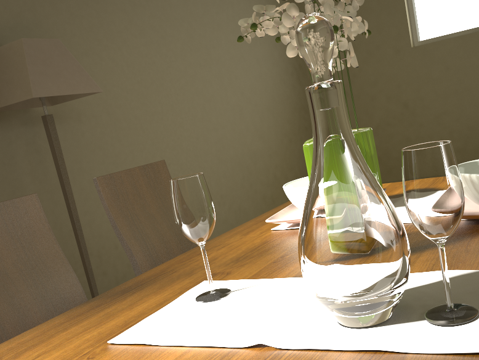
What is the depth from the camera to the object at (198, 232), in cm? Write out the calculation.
Edge pixels: (186, 176), (214, 301)
Actual size parallel to the image plane: about 23.8 cm
Apparent size = sqrt((214 - 186)^2 + (301 - 176)^2) = 128 px
Focal length: about 550 px
Distance from the camera = focal length * actual size / apparent size = 550 * 23.8 / 128 = 102.3 cm
